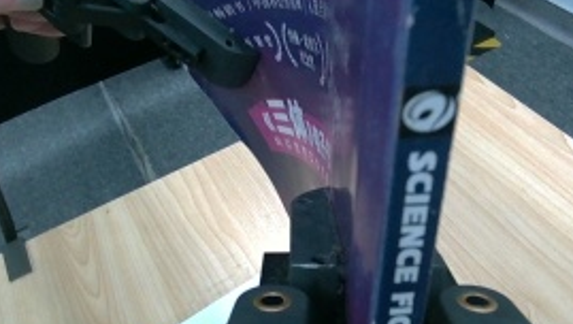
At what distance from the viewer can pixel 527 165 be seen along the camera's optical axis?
17.44 inches

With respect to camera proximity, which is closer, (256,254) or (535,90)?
(256,254)

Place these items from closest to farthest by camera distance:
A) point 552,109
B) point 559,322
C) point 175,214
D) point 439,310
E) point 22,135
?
point 439,310 → point 559,322 → point 175,214 → point 552,109 → point 22,135

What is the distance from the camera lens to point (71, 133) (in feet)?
4.937

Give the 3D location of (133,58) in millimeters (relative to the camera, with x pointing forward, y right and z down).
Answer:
(1554, -497, -333)

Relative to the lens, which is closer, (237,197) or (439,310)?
(439,310)

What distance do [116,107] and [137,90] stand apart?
0.319 ft

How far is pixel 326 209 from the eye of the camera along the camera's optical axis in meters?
0.105

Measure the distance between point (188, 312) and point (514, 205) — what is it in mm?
305

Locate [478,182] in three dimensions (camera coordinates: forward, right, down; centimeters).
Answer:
(43.6, 18.4, 2.0)

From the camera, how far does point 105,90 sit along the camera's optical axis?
1628 mm

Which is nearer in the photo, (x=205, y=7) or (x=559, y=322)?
(x=205, y=7)

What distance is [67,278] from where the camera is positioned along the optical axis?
417 mm

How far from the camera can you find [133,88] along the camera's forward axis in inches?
63.67

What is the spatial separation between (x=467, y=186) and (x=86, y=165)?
123.2 cm

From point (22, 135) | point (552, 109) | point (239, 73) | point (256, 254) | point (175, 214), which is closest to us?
point (239, 73)

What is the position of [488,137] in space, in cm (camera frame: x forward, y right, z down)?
(47.3, 21.0, -2.5)

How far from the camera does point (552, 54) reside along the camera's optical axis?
1.483m

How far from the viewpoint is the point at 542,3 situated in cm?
157.2

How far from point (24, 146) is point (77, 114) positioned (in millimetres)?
189

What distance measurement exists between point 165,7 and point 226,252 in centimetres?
27.9

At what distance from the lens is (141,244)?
43.2 cm

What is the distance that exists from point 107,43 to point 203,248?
4.087 ft
